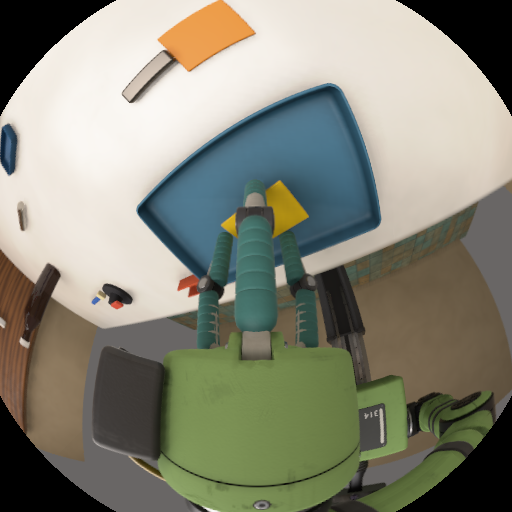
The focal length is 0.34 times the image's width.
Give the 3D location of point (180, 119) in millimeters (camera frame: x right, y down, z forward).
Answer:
(-65, -117, 109)

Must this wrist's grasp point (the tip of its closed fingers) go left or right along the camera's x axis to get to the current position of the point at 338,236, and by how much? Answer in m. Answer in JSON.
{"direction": "right", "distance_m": 0.085}

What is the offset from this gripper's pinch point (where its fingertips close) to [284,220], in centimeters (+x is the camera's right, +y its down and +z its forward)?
(2.3, -1.0, 0.4)

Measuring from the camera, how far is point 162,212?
174 mm

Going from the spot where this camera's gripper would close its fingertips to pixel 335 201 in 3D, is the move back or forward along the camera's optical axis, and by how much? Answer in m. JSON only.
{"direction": "forward", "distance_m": 0.022}

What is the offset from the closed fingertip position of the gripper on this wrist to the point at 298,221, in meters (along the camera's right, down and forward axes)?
(0.034, -0.009, 0.005)

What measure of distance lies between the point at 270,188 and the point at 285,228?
0.127 feet

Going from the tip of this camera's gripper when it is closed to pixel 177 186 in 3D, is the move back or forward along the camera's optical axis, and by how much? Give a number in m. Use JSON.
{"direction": "forward", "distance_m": 0.023}

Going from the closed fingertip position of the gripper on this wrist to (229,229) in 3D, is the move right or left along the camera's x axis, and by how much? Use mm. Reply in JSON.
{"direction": "left", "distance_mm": 22}

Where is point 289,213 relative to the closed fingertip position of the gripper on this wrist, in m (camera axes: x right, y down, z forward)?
(0.026, -0.014, -0.001)

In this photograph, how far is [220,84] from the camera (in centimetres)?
8.9

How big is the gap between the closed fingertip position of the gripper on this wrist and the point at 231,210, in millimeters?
53

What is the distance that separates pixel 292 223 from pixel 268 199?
0.03 meters

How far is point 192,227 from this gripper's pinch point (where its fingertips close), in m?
0.09

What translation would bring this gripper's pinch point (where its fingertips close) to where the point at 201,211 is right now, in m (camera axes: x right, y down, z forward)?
(-0.056, -0.028, 0.041)

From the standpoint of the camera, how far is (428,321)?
120.4 cm

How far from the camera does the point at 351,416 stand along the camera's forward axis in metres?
0.03

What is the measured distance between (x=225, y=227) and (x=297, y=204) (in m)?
0.06

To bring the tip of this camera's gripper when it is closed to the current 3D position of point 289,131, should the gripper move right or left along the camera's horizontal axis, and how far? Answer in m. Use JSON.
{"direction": "right", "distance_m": 0.027}

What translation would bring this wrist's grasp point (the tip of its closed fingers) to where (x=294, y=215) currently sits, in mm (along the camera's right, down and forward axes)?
(30, -13, 1)
